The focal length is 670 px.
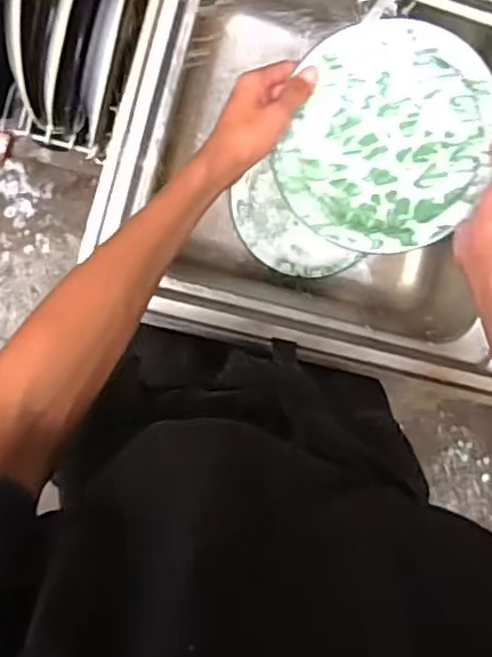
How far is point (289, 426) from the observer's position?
49.8cm

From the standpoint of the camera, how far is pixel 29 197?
4.438ft

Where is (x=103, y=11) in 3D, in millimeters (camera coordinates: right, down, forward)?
(-146, -326, 638)

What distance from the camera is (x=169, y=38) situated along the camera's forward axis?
2.206 ft

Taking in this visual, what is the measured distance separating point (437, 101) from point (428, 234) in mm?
130

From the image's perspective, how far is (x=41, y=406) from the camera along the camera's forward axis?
1.267 feet

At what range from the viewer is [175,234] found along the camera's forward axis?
0.480m

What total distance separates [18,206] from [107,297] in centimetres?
102.5

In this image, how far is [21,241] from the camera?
136.3 centimetres

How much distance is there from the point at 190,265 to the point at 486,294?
0.409 meters

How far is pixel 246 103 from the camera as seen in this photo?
53.3 cm

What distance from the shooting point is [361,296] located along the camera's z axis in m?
0.909

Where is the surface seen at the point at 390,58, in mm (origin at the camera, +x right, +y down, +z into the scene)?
(125, -235, 546)

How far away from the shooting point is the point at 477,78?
1.899 feet

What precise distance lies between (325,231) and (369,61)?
6.38 inches

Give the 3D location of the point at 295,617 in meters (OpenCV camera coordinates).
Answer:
(0.021, 0.118, 0.307)
